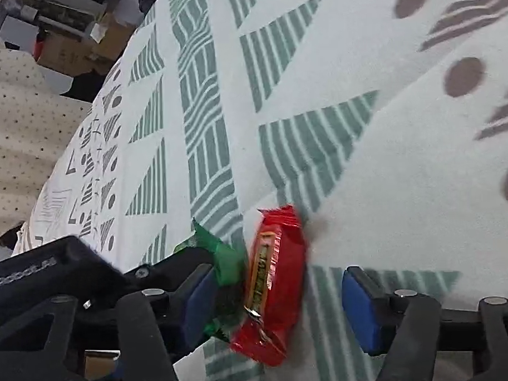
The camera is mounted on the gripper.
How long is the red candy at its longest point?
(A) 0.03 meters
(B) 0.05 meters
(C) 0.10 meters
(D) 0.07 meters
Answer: D
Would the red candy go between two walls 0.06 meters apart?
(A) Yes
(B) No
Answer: A
